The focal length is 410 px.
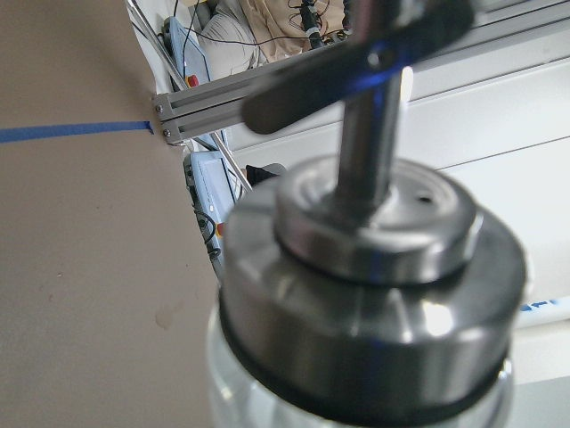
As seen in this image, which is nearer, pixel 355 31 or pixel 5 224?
pixel 355 31

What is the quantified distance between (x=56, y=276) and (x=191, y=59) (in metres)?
0.809

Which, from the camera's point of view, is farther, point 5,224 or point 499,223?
point 5,224

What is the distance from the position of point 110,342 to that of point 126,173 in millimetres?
181

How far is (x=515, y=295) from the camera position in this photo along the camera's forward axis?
119mm

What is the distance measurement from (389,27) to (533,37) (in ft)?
1.552

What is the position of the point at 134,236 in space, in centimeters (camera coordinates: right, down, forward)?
(-16.0, 2.5, 43.6)

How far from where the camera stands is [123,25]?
0.525 meters

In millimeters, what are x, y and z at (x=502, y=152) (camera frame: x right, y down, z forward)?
(1214, -335, 2306)

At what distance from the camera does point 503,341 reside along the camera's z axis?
0.388ft

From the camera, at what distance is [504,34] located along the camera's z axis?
0.472 metres

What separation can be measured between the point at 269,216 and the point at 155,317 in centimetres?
34.4

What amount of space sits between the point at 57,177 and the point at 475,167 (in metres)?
2.372

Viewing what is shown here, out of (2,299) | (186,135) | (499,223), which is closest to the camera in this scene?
(499,223)

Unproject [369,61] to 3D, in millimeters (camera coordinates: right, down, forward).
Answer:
(22, -39, 107)

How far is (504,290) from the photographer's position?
0.391 feet

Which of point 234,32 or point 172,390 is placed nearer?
point 172,390

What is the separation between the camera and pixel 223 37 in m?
1.381

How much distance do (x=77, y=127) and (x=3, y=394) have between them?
0.235m

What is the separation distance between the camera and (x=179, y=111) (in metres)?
0.542

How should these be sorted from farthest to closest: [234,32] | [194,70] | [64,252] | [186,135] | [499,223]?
1. [234,32]
2. [194,70]
3. [186,135]
4. [64,252]
5. [499,223]

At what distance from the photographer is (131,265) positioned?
416 mm

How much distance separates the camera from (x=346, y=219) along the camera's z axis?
0.401 feet
